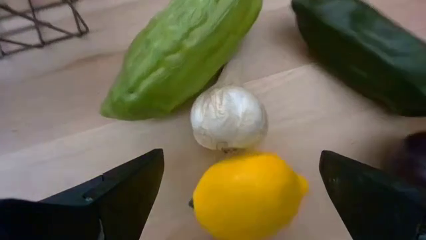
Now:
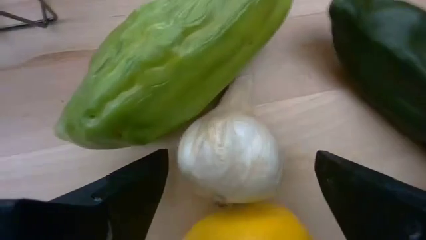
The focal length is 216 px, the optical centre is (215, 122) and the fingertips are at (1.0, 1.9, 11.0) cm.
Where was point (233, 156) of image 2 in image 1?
[229, 111]
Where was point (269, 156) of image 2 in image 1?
[255, 109]
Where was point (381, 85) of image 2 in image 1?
[336, 57]
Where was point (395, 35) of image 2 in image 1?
[340, 19]
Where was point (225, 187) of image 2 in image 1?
[226, 132]
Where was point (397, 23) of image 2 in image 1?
[340, 10]
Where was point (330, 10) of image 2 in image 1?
[292, 4]
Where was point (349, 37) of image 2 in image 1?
[308, 22]
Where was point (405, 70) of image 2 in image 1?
[350, 44]
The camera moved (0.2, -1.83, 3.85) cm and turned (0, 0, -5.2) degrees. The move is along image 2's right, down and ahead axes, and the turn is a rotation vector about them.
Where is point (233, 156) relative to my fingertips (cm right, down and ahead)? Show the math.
Same point in image 1: (229, 111)
Lens distortion: small
Corrected for the turn = (229, 111) rotated by (0, 0, 5.2) degrees = (230, 112)
Shift in y = 112 − 156 = -44 px
Pixels from centre = 112 − 122 = -10 px
Depth = (focal length × move down − pixels from centre × move ahead) ÷ shift = (216 × (-1.83) − (-10) × 3.85) ÷ (-44) = (-395.28 − (-38.5)) ÷ (-44) = -356.78 ÷ (-44) = 8.1 cm
Right of the camera = (x − centre x) × depth ÷ focal length = (233 − 215) × 8.1 ÷ 216 = 0.7 cm
Down from the camera = (y − centre y) × depth ÷ focal length = (156 − 122) × 8.1 ÷ 216 = 1.3 cm
From the fingertips = (right, down, depth) − fingertips = (0.7, 1.3, 8.1) − (1.0, 1.9, 11.0) = (-0.3, -0.6, -2.9) cm
Between the fingers? maybe
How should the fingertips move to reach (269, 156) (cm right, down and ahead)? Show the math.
Same point in image 1: (255, 109)
Lens distortion: small
Corrected for the turn = (255, 109) rotated by (0, 0, 5.2) degrees = (256, 113)
Shift in y = 113 − 156 = -43 px
Pixels from centre = 113 − 122 = -9 px
Depth = (focal length × move down − pixels from centre × move ahead) ÷ shift = (216 × (-1.83) − (-9) × 3.85) ÷ (-43) = (-395.28 − (-34.65)) ÷ (-43) = -360.63 ÷ (-43) = 8.4 cm
Right of the camera = (x − centre x) × depth ÷ focal length = (269 − 215) × 8.4 ÷ 216 = 2.1 cm
Down from the camera = (y − centre y) × depth ÷ focal length = (156 − 122) × 8.4 ÷ 216 = 1.3 cm
From the fingertips = (right, down, depth) − fingertips = (2.1, 1.3, 8.4) − (1.0, 1.9, 11.0) = (1.1, -0.6, -2.6) cm
Between the fingers? maybe
